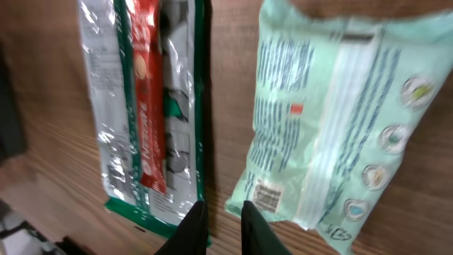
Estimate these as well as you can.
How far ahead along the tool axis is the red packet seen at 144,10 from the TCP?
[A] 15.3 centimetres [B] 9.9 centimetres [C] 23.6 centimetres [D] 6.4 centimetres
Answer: B
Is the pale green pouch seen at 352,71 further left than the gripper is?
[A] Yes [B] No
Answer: B
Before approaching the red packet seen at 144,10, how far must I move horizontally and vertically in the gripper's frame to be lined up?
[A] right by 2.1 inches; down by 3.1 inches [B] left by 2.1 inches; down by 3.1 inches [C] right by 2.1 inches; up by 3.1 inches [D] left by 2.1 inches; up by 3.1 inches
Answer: D
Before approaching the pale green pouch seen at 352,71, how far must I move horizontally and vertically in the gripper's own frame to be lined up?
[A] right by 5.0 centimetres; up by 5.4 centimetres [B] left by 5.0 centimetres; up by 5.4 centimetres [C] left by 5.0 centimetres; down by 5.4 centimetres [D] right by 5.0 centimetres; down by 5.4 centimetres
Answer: A
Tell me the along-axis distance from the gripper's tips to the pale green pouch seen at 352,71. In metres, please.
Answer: 0.018 metres
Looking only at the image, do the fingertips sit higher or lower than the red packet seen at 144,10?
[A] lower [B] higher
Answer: A
